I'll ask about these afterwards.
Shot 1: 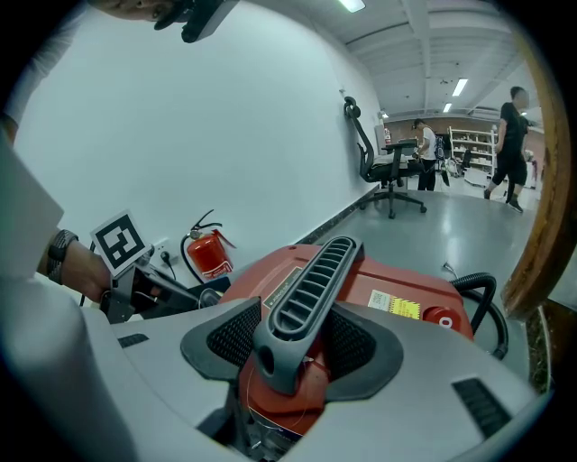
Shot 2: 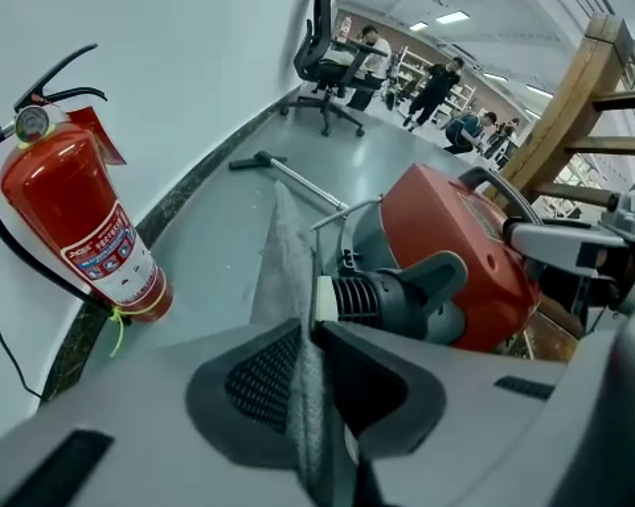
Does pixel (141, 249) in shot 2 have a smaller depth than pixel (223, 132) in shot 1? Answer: yes
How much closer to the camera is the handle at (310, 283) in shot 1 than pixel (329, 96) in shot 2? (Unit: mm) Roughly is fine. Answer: 1134
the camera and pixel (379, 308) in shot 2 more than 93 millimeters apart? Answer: yes
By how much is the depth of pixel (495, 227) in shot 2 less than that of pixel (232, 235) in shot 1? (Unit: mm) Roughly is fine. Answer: 452
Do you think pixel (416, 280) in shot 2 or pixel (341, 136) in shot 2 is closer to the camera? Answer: pixel (416, 280) in shot 2
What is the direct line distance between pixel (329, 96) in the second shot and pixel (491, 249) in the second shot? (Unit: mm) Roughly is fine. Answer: 1630
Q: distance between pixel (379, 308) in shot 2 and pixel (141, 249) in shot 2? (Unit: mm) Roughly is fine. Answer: 367
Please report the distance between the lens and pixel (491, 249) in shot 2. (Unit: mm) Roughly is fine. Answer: 131
